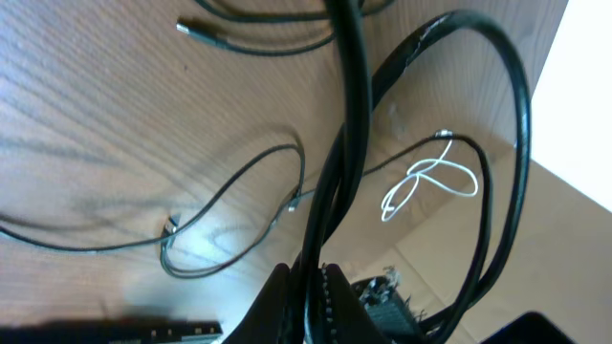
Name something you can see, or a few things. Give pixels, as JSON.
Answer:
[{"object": "black cables", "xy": [362, 96]}]

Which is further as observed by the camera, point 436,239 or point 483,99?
point 436,239

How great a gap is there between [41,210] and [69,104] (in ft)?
0.305

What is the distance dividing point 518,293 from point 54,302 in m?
0.826

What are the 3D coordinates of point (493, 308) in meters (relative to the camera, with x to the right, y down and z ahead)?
(0.419, 0.306, 0.694)

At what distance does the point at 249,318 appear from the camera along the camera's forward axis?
0.063 meters

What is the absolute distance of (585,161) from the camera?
2.062 feet

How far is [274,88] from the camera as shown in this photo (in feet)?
0.863

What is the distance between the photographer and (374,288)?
108 millimetres

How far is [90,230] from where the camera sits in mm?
261

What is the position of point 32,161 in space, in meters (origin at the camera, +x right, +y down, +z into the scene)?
(-0.178, -0.007, 0.198)

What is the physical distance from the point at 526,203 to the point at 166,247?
0.798 meters

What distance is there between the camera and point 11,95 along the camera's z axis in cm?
16.9

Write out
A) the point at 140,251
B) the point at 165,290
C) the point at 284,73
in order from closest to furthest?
the point at 284,73
the point at 140,251
the point at 165,290

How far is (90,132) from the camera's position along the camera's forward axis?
0.674 ft

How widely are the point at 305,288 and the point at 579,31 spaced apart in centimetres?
59.3

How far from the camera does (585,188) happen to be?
0.689 metres

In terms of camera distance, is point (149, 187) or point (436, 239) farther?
point (436, 239)
